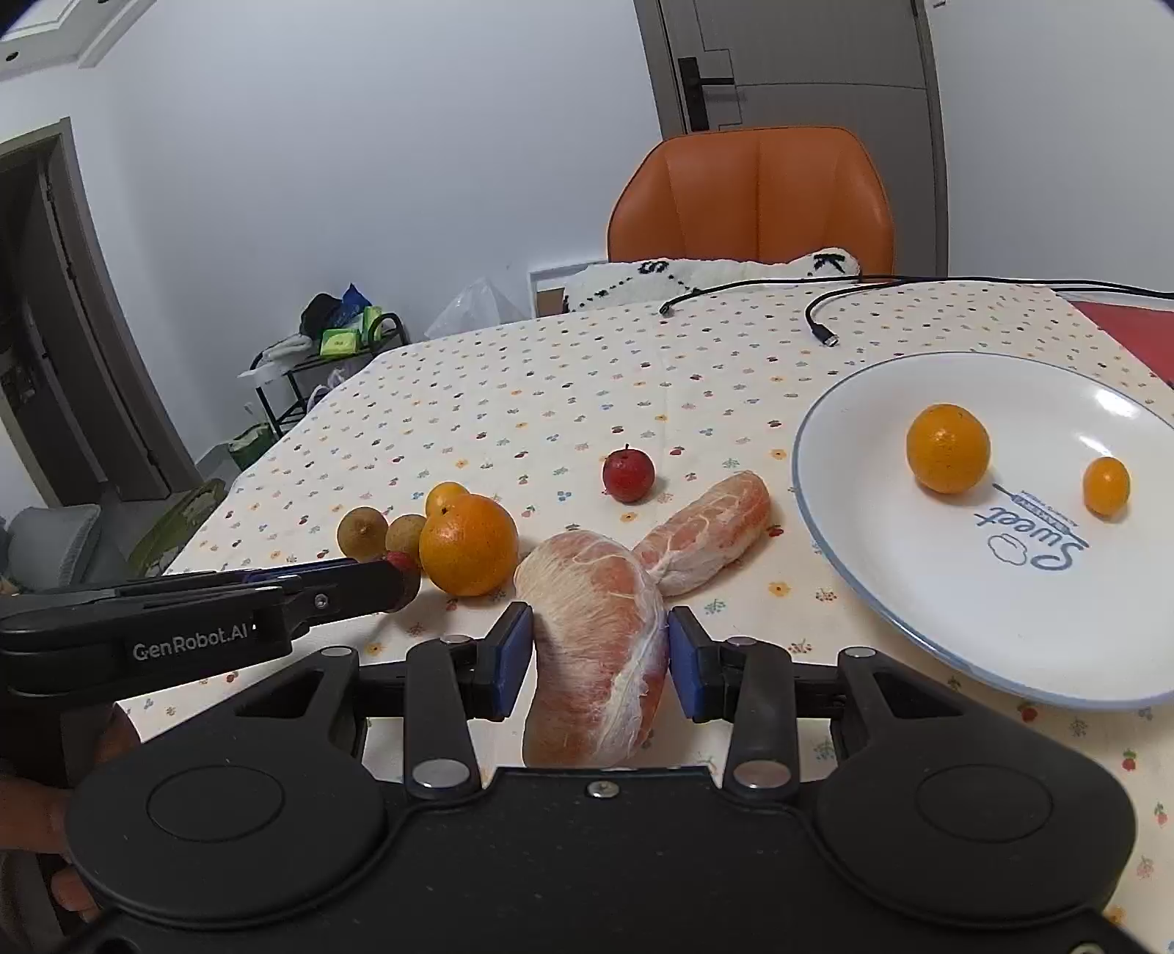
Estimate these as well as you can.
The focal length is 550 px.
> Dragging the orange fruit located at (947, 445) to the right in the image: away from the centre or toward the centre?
Away from the centre.
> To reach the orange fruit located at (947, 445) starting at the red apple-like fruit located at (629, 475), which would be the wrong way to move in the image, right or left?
Left.
